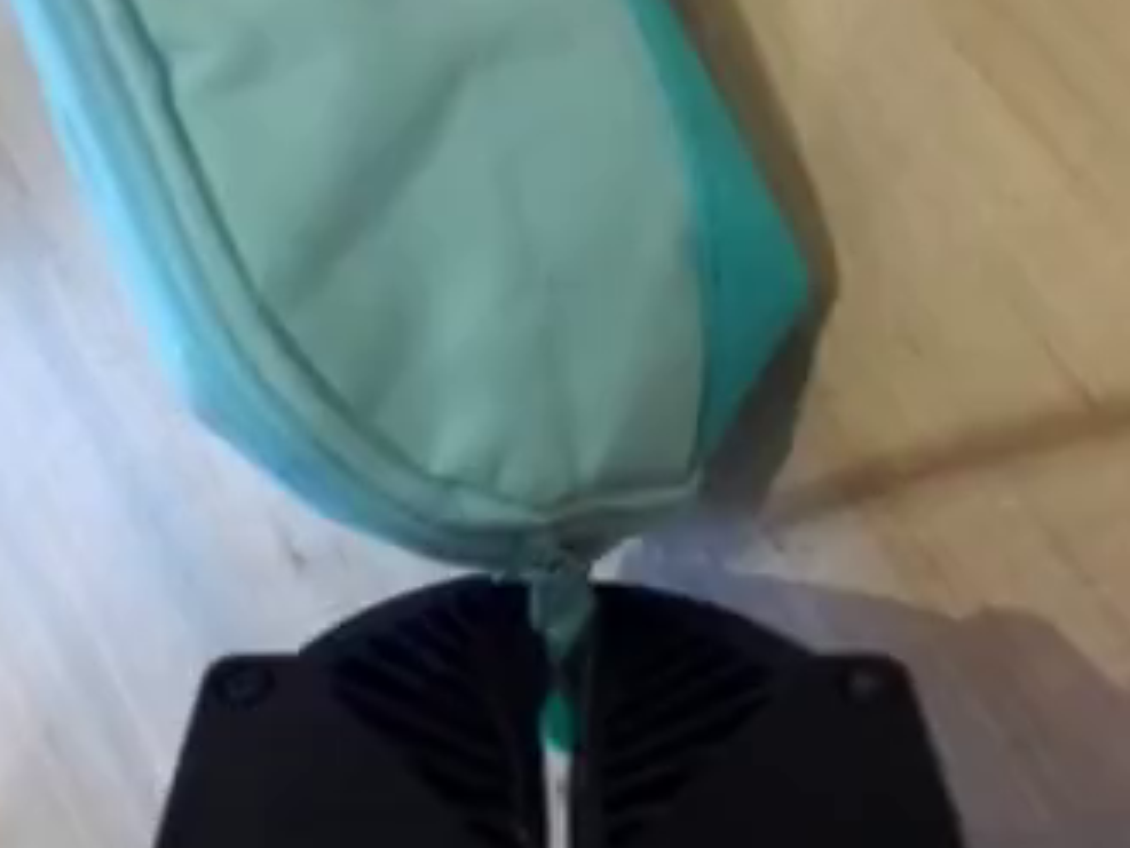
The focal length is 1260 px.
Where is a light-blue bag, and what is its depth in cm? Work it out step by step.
Pixel: (451, 242)
Endpoints: (134, 294), (681, 29)
Size in the image = √((681 − 134)² + (294 − 29)²) = 608 px
Actual size ≈ 9.7 cm
Depth = focal length × actual size / size in the image = 1260 × 9.7 / 608 = 20.1 cm
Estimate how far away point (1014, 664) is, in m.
0.20
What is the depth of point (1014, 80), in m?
0.19
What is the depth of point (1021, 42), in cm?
18.6
